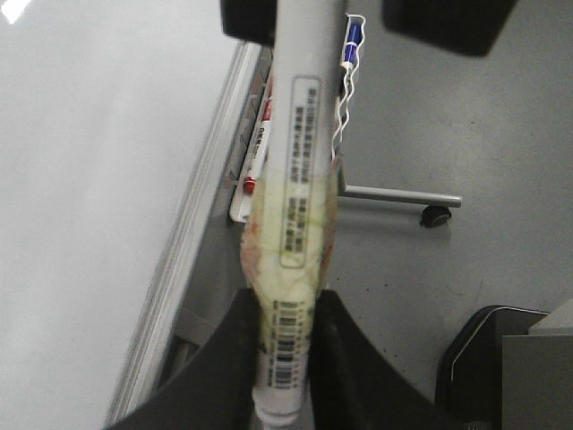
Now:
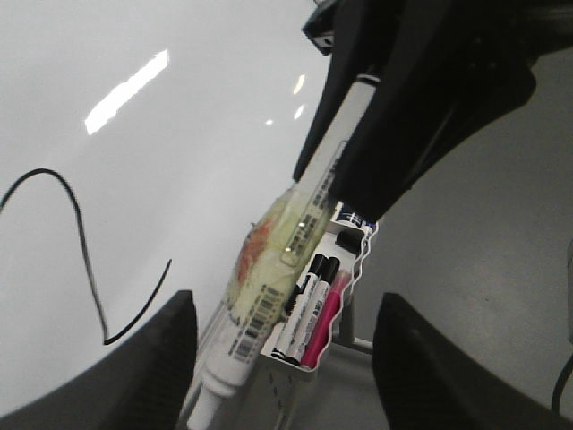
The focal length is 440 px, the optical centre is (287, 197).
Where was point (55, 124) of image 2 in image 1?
out of view
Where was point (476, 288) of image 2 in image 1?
[461, 113]
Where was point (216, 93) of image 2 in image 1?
out of view
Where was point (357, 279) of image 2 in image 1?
[345, 123]
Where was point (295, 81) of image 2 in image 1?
out of view
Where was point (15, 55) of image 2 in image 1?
out of view
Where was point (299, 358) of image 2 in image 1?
hidden
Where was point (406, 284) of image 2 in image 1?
[390, 123]
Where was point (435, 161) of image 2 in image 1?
moved
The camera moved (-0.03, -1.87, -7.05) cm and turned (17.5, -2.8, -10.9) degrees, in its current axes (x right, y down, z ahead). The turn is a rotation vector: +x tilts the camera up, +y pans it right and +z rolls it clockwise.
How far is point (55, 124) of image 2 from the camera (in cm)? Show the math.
Same point in image 1: out of view, so can't triangulate
Depth: about 26.1 cm
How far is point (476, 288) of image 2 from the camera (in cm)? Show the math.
Same point in image 1: (461, 113)
Lens distortion: small
Corrected for the turn = (461, 113) rotated by (-17.5, 2.8, 10.9) degrees = (487, 285)
Shift in x = 487 - 476 = 11 px
Pixels from centre = 487 - 287 = 200 px
Depth = (focal length * move right - pixels from centre * move ahead) / shift = (440 * (-0.03) - 200 * (-7.05)) / 11 = (-13.2 - (-1410)) / 11 = 1396.8 / 11 = 127.0 cm
